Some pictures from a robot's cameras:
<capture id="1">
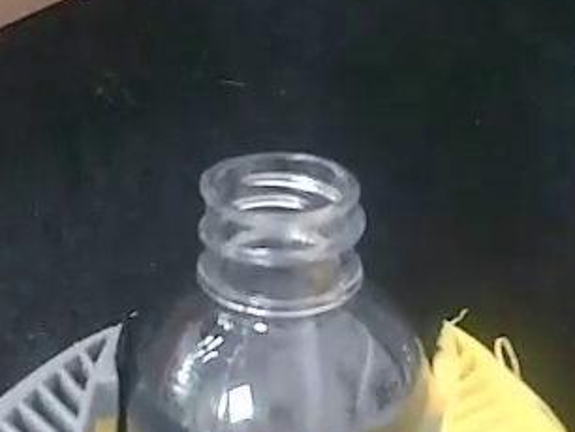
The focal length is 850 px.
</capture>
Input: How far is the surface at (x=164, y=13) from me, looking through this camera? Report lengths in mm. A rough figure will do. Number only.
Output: 201
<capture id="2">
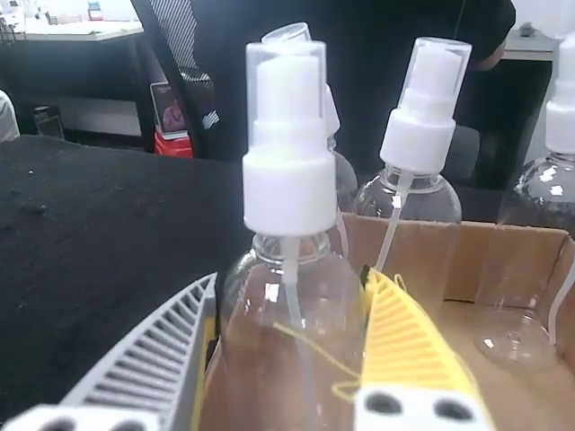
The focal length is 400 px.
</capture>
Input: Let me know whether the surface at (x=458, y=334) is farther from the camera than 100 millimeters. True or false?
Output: True.
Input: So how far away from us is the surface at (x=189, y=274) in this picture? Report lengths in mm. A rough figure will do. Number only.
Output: 328
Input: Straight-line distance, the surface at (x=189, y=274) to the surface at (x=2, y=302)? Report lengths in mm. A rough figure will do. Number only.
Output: 139
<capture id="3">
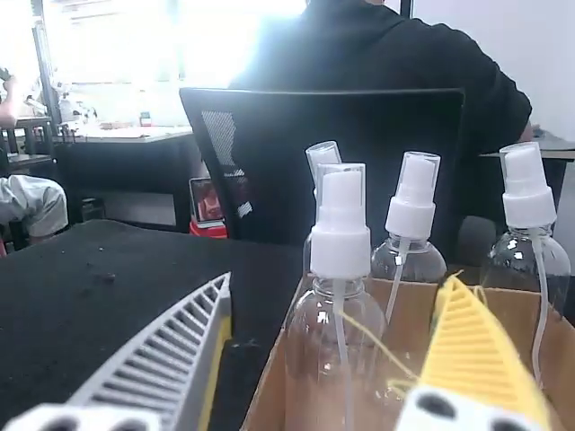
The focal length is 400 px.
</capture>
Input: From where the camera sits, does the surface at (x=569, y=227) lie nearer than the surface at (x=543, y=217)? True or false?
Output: False.
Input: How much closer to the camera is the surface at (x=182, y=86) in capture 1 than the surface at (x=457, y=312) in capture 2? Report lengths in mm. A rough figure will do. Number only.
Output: 72
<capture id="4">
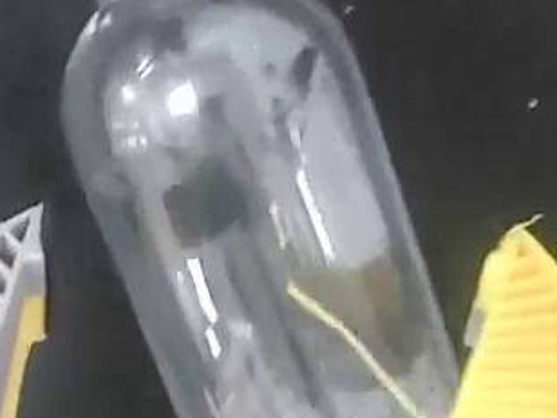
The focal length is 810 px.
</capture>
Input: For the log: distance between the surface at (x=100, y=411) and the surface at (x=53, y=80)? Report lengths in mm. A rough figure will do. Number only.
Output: 66
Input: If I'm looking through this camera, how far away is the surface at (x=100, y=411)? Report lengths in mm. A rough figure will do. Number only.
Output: 162
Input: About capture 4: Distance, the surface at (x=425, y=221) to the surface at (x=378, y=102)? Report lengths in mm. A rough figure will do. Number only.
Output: 26
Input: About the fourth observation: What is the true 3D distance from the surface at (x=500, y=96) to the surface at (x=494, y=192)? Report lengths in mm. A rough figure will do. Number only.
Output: 20
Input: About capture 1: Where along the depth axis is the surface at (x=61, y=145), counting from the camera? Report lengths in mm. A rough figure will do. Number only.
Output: 196
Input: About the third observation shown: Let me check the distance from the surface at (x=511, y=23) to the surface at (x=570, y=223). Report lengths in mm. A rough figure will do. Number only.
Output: 838
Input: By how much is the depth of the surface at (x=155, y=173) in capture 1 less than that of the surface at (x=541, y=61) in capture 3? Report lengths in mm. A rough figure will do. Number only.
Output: 1421
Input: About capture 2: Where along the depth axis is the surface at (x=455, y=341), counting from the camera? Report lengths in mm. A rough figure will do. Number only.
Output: 249
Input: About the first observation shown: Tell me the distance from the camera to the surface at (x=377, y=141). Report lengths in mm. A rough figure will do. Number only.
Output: 196
